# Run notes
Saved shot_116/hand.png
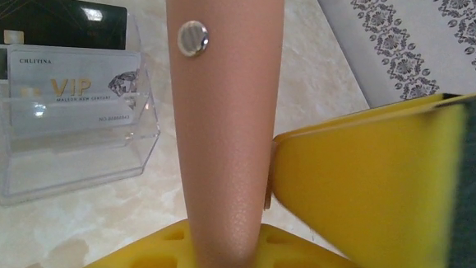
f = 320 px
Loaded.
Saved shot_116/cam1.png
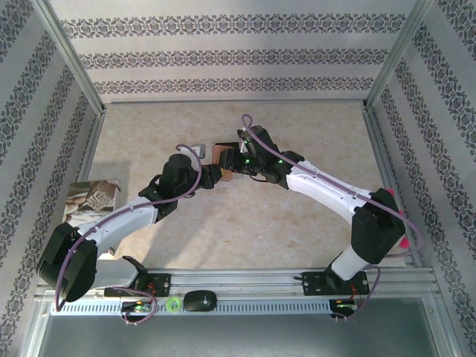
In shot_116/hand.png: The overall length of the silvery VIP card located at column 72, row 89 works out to 0.088m.
